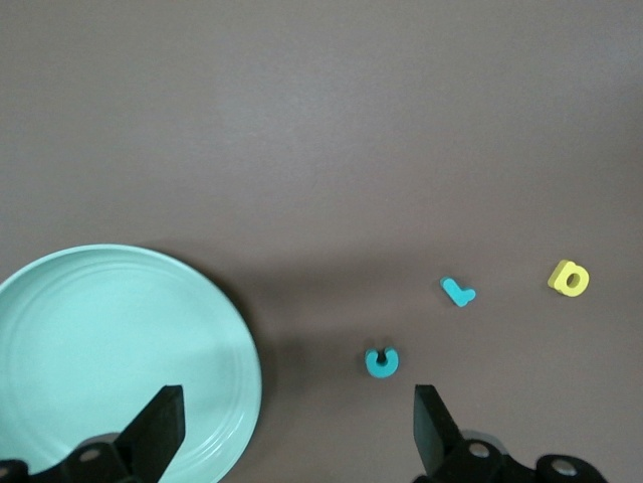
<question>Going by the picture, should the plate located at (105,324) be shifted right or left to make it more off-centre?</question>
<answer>left</answer>
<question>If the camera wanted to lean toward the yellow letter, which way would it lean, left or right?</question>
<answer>right</answer>
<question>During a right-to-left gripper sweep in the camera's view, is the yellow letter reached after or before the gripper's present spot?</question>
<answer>before</answer>
